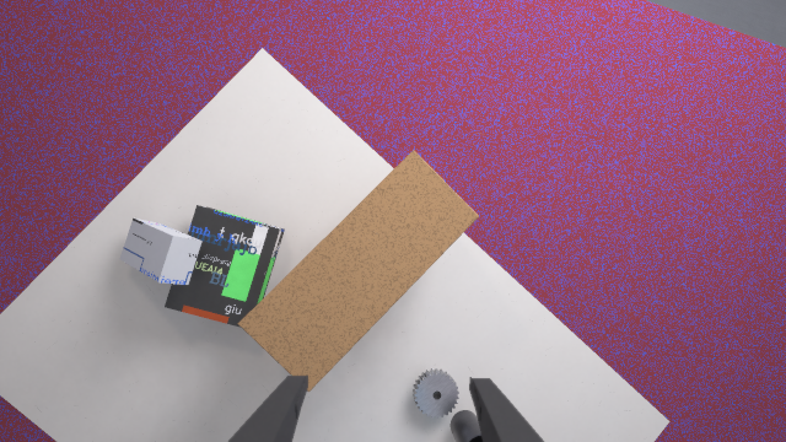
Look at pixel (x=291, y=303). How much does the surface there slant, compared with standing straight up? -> 90 degrees
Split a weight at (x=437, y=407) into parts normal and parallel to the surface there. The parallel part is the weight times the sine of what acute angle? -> 0 degrees
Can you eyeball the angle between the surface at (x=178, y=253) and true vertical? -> 40 degrees
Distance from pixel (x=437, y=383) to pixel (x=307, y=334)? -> 183 mm
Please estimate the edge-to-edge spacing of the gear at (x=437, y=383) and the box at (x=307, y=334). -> 97 mm
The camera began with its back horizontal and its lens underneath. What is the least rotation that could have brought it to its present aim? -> 6 degrees
